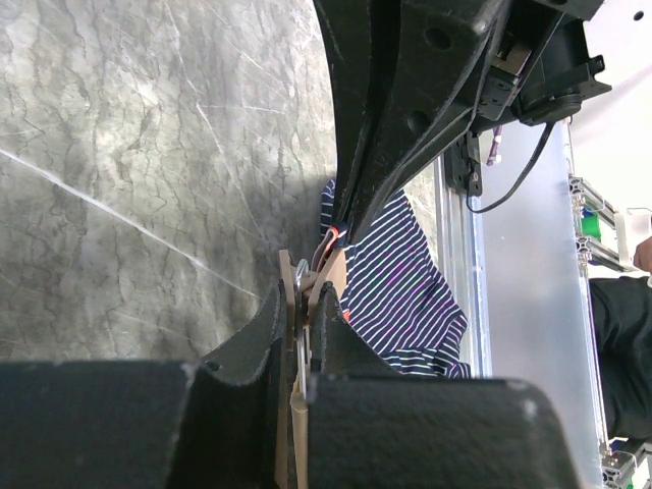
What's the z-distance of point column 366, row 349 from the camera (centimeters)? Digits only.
8.7
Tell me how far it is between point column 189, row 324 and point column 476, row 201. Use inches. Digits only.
14.8
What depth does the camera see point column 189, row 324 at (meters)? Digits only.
0.217
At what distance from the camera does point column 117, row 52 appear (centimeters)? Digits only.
20.9
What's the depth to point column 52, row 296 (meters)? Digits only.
0.175
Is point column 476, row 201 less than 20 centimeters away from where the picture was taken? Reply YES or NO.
NO.
